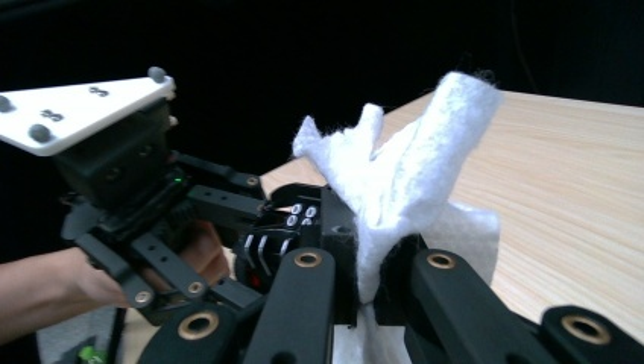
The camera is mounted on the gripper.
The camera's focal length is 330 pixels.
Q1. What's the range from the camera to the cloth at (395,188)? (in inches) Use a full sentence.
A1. By my estimate, the cloth at (395,188) is 3.1 inches from the camera.

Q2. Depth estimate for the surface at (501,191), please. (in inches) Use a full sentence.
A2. The surface at (501,191) has a depth from the camera of 12.9 inches.

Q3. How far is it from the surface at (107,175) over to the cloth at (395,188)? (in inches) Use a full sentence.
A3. The distance of the surface at (107,175) from the cloth at (395,188) is about 5.0 inches.

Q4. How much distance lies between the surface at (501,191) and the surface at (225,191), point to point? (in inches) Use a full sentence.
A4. The segment joining the surface at (501,191) and the surface at (225,191) has a length of 10.8 inches.

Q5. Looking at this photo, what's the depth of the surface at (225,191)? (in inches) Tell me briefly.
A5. The surface at (225,191) is at a depth of 7.1 inches.

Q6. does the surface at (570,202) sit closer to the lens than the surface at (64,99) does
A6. No

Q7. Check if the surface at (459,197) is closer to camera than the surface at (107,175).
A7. No

